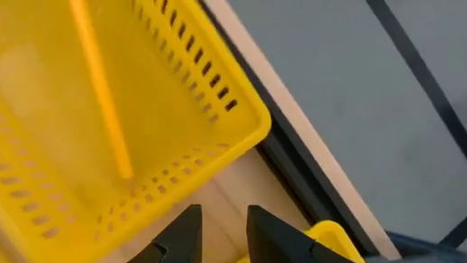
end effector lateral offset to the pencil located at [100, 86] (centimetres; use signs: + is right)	-6.6
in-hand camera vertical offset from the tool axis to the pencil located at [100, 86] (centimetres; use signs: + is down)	-3.9
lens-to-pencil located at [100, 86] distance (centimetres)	16.3
